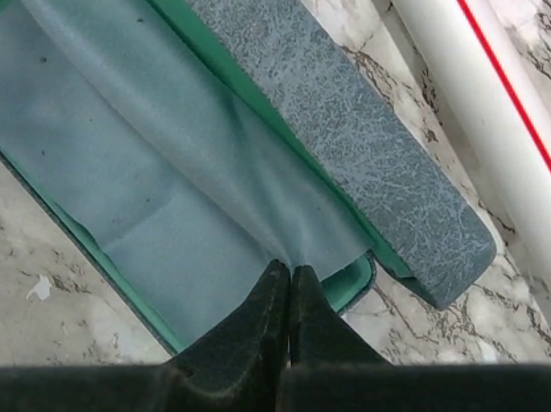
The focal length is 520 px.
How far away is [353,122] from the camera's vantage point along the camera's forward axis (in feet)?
0.30

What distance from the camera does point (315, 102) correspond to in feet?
0.30

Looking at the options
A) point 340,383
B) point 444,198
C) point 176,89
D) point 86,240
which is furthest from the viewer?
point 86,240

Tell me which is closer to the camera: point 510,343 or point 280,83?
point 280,83

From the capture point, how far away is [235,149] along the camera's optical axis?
146 millimetres

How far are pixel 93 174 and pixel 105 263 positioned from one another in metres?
0.03

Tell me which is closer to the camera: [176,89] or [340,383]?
[340,383]

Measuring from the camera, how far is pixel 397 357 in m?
0.17

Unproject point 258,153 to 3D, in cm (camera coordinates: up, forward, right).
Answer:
(1.5, 14.8, -0.5)

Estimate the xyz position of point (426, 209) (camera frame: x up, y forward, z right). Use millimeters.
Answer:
(-1, 92, 27)

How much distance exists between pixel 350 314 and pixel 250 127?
0.07m

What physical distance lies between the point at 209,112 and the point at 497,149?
0.09 metres

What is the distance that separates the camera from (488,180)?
0.569 ft

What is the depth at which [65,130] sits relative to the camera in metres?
0.17

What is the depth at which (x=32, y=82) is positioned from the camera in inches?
6.71

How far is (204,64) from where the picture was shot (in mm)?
149

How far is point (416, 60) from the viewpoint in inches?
6.88

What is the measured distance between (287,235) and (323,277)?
0.63 inches

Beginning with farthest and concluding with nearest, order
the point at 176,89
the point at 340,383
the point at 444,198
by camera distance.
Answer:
the point at 176,89 > the point at 444,198 > the point at 340,383

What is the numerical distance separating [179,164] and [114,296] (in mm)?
58

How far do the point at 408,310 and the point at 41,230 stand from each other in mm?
127

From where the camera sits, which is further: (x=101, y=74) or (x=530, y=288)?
(x=530, y=288)

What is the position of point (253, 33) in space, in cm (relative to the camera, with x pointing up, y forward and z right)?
(3.1, 9.3, -0.4)
